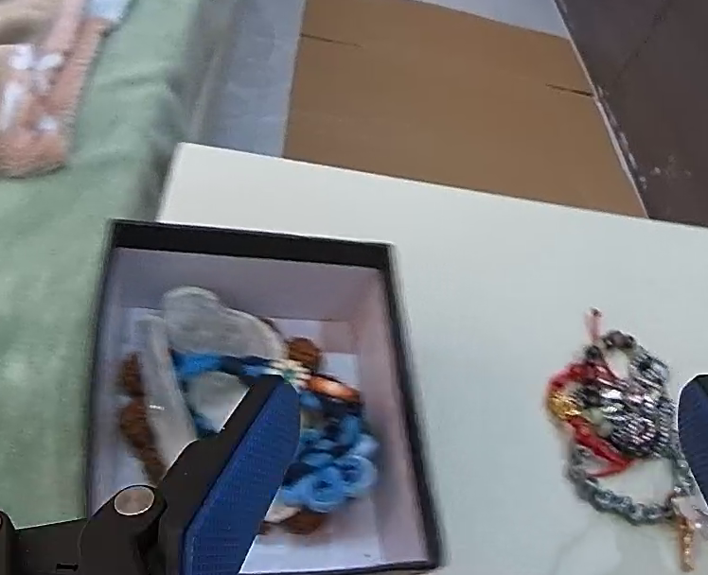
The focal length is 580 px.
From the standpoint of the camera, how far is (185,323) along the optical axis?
0.695ft

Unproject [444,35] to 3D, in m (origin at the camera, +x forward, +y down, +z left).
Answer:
(1.190, -0.555, -0.185)

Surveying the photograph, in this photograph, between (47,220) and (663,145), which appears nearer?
(47,220)

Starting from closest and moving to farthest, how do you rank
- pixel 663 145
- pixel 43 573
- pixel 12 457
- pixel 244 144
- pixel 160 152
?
pixel 43 573, pixel 12 457, pixel 160 152, pixel 244 144, pixel 663 145

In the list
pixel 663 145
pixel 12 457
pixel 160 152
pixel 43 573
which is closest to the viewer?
pixel 43 573

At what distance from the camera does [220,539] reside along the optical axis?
0.271ft

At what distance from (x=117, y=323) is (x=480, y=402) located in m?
0.156

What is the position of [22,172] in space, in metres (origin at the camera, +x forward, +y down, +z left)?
(0.255, -0.050, 0.170)

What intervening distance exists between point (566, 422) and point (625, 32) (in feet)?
3.836

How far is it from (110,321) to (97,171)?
126 mm

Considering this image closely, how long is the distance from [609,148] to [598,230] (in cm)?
89.5

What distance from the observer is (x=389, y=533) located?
0.649ft

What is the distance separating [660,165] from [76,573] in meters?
1.144

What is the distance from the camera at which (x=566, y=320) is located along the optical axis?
28.8 centimetres

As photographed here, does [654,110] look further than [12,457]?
Yes

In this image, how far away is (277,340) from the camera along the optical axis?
0.220m

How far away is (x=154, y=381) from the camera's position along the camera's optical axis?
0.196 m

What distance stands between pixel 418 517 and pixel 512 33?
4.374 feet

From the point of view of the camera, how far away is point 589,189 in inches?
40.23

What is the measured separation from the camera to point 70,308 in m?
0.238

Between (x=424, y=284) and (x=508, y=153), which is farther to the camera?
(x=508, y=153)

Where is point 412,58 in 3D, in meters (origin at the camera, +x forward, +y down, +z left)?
(1.117, -0.465, -0.107)

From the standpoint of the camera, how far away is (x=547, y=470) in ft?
0.789
